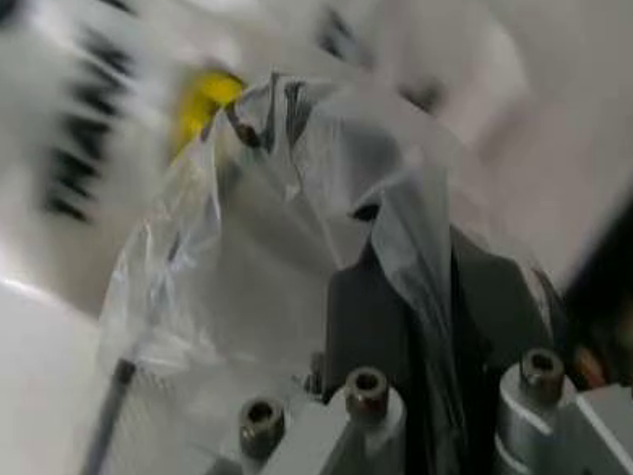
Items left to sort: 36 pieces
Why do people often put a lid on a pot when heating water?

A lid keeps the heat in, so the water boils sooner.

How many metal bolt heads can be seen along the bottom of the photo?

Three

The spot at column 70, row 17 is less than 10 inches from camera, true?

no

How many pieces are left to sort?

There are 36 pieces left to sort.

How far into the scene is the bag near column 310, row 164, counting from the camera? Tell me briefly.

Roughly 5.6 inches from the viewpoint.

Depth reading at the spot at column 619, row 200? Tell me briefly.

The spot at column 619, row 200 sits about 15.7 inches away.

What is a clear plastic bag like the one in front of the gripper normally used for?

Holding or packaging items

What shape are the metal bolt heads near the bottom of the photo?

Round, like short cylinders

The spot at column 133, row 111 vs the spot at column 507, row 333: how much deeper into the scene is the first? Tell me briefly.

My estimate is 11.4 inches.

